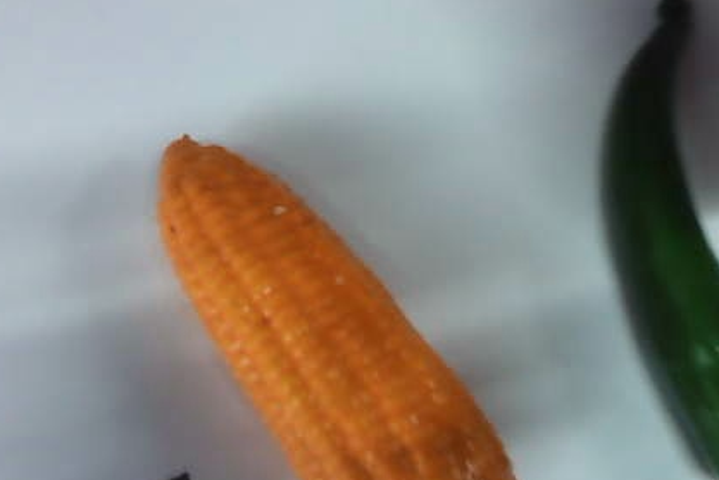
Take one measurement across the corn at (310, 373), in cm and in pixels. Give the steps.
True span ≈ 4.2 cm
Edge pixels: (258, 409), (400, 314)
Span in pixels = √((400 − 258)² + (409 − 314)²) = 171 px
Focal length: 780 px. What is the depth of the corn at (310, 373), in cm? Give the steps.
Depth = focal length × true span / span in pixels = 780 × 4.2 / 171 = 19.2 cm
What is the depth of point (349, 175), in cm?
24.7
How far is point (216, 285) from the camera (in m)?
0.187
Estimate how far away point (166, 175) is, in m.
0.196
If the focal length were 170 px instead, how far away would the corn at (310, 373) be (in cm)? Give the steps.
Depth = focal length × true span / span in pixels = 170 × 4.2 / 171 = 4.2 cm
